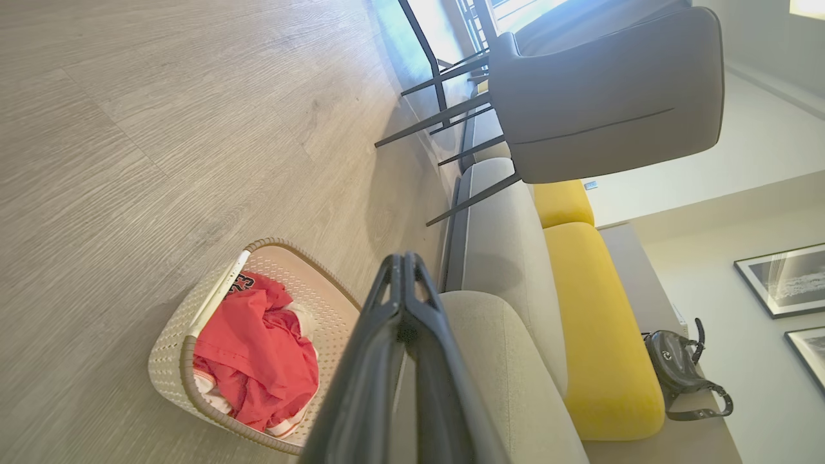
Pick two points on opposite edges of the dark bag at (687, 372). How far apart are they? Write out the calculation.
True size ≈ 42.0 cm
Endpoints: (676, 333), (702, 419)
Apparent size = √((702 − 676)² + (419 − 333)²) = 90 px
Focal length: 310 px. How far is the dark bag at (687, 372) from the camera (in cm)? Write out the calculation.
Depth = focal length × true size / apparent size = 310 × 42.0 / 90 = 144.7 cm
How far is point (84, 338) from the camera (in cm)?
34.4
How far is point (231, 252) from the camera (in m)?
0.54
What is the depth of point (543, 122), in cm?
91.7
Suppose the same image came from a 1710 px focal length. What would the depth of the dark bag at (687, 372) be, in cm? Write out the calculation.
Depth = focal length × true size / apparent size = 1710 × 42.0 / 90 = 798.0 cm
